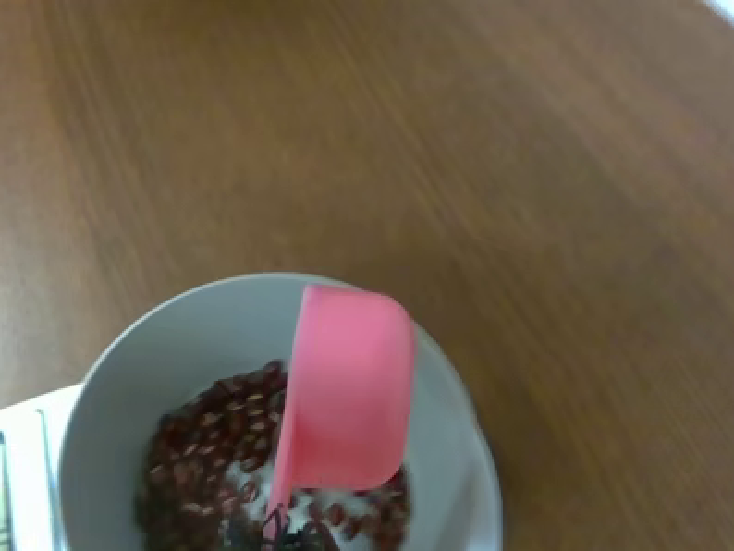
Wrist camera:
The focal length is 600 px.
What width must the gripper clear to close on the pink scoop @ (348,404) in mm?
23

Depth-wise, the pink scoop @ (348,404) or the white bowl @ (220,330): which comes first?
pink scoop

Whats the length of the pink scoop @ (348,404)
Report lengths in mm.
38

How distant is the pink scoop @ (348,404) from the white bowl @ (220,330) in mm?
109

